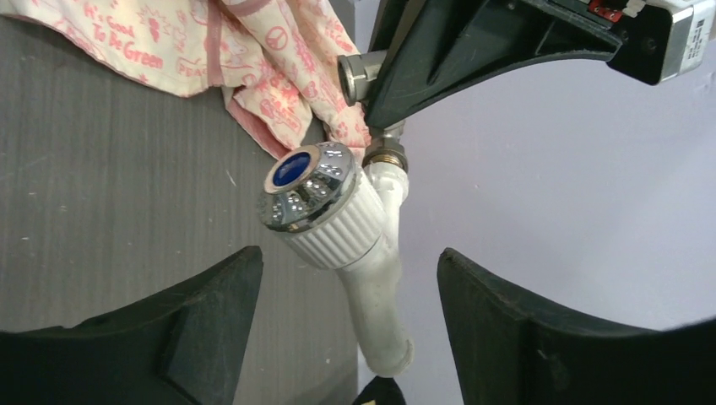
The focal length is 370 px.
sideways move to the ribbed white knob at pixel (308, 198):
left by 11 millimeters
